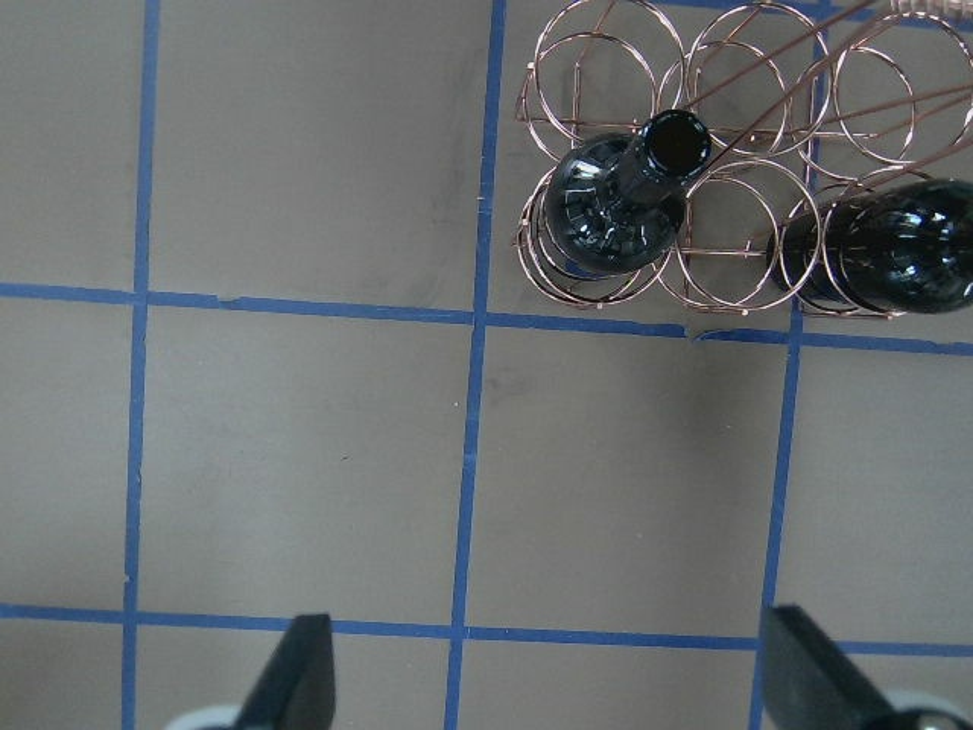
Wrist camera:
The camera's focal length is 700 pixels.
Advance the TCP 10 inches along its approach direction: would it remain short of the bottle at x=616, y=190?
no

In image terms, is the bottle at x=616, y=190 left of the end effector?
no

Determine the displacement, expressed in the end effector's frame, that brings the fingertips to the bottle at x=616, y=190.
1.8 inches right, 4.8 inches up, 6.9 inches forward

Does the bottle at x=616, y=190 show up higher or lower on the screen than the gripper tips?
higher

